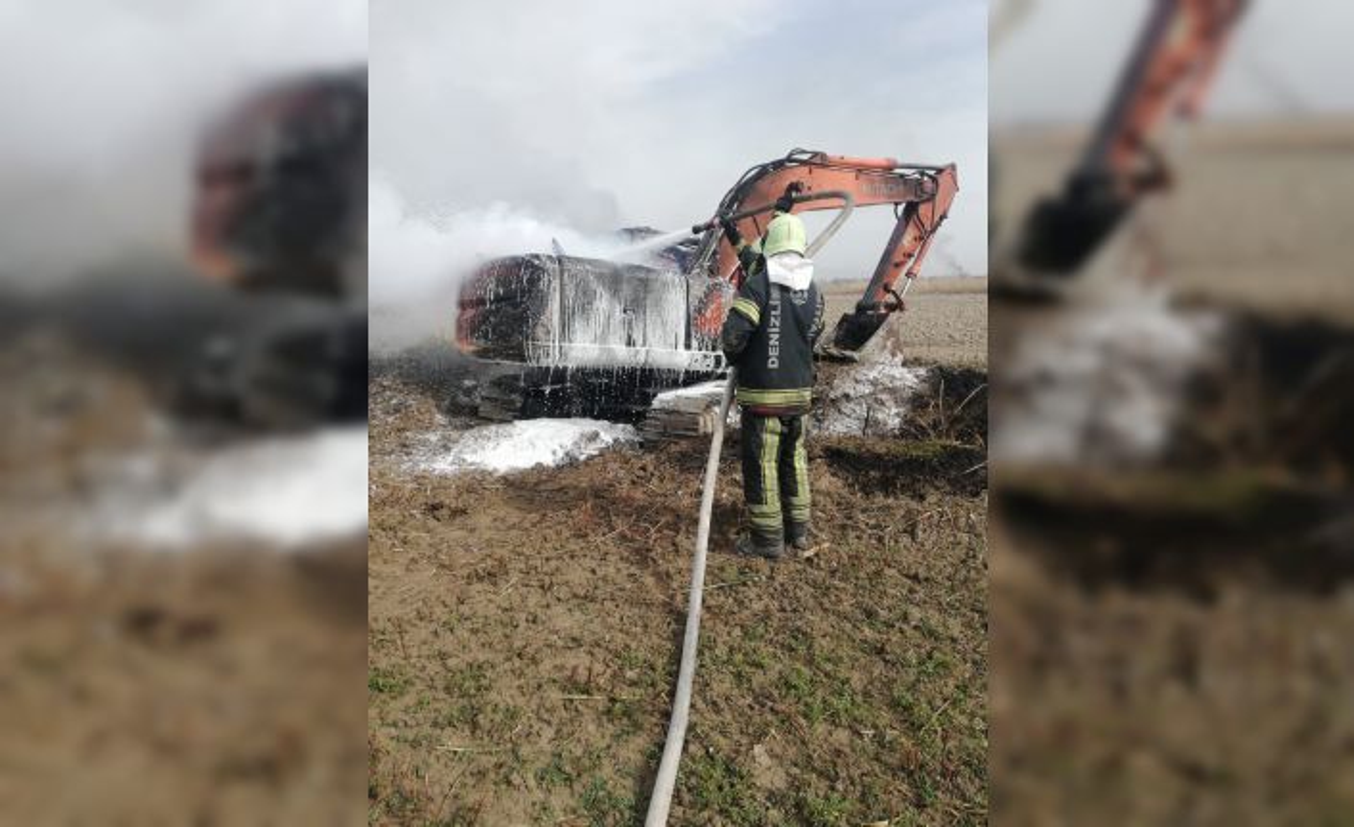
Longest visible extent of the firefighter?
1.92 metres
